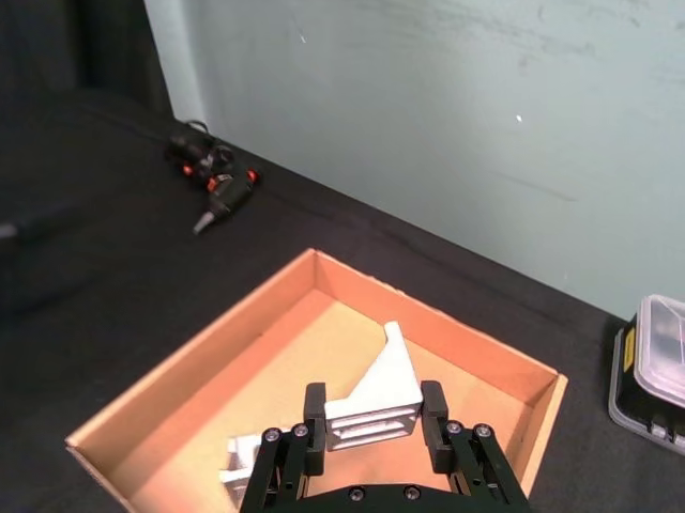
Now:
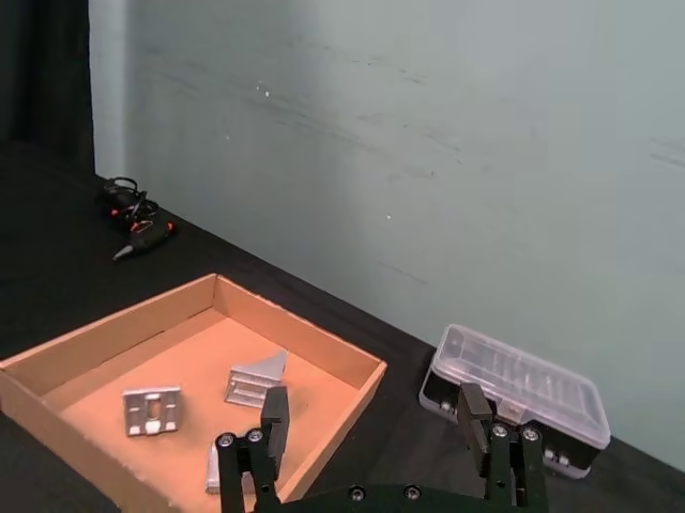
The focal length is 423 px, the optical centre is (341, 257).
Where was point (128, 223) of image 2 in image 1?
[205, 180]
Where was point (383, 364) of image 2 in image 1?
[563, 380]
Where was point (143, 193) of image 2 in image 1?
[215, 141]
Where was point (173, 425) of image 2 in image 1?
hidden
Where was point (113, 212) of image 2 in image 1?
[186, 169]
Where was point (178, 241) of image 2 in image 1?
[263, 192]
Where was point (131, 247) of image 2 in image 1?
[211, 214]
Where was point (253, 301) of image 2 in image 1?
[366, 285]
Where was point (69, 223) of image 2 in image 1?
[142, 189]
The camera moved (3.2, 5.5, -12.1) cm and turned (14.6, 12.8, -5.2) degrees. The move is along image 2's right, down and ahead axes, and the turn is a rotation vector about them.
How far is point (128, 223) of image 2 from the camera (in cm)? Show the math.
In image 1: (205, 180)
Lens distortion: small
Corrected for the turn = (205, 180) rotated by (-14.6, -12.8, 5.2) degrees = (98, 269)
Parallax in y = 269 − 223 = 46 px
Pixels from centre = 269 − 257 = 12 px
Depth = (focal length × move down − pixels from centre × move ahead) ÷ parallax = (423 × 5.5 − 12 × (-12.1)) ÷ 46 = (2326.5 − (-145.2)) ÷ 46 = 2471.7 ÷ 46 = 53.7 cm
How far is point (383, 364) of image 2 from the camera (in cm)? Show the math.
In image 1: (563, 380)
Lens distortion: small
Corrected for the turn = (563, 380) rotated by (-14.6, -12.8, 5.2) degrees = (454, 509)
Parallax in y = 509 − 364 = 145 px
Pixels from centre = 509 − 257 = 252 px
Depth = (focal length × move down − pixels from centre × move ahead) ÷ parallax = (423 × 5.5 − 252 × (-12.1)) ÷ 145 = (2326.5 − (-3049.2)) ÷ 145 = 5375.7 ÷ 145 = 37.1 cm
